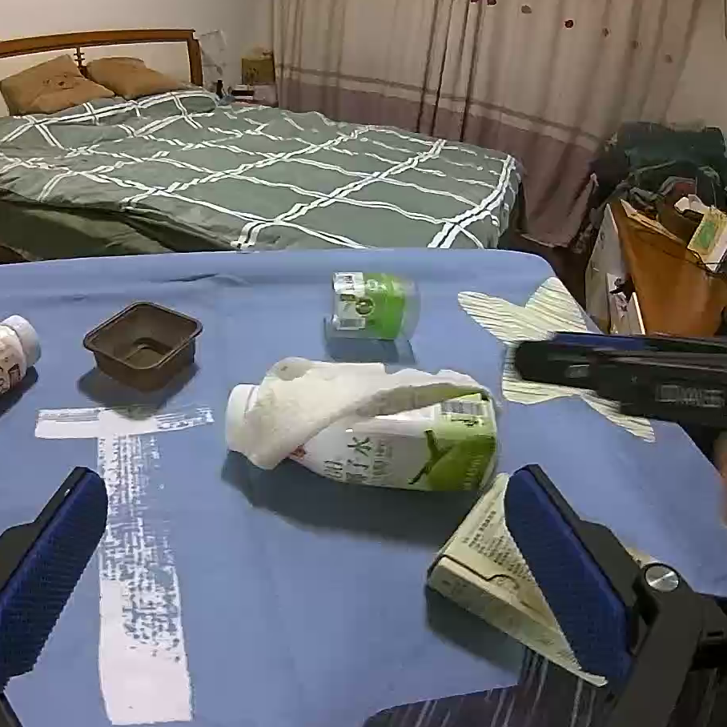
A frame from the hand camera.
Does reaching the green-and-white cup with the camera take a longer move than reaching the crumpled white tissue? Format: JSON
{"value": "yes"}
If I tell someone to run a cable straight from the camera to one object, which needs less cable, the crumpled white tissue or the green-and-white cup? Format: JSON
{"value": "the crumpled white tissue"}
